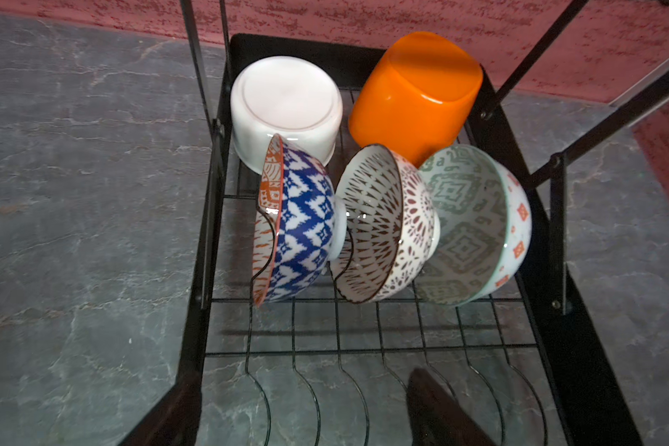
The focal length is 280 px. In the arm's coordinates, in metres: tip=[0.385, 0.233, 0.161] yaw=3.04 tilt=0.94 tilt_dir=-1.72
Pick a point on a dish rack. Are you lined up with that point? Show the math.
Dish rack: pixel (304, 365)
Where the gripper would land if it went straight down: (286, 384)
Offset right in the picture ≈ 0.015 m
Offset up in the picture ≈ 0.013 m
Picture right, in the arm's axes = (cos(yaw), sin(yaw)) = (cos(3.04), sin(3.04)) = (-0.995, 0.101)
Picture up, in the arm's axes = (-sin(yaw), cos(yaw)) = (-0.101, -0.995)
Move = offset right × picture right + offset up × picture up = 0.015 × (-0.995, 0.101) + 0.013 × (-0.101, -0.995) = (-0.016, -0.011) m
New position = tip + move = (0.385, 0.233) + (-0.016, -0.011) = (0.369, 0.222) m
Distance to move = √((-0.016)² + (-0.011)²) = 0.019 m
Lined up (within 0.02 m)? 0.019 < 0.02, so yes
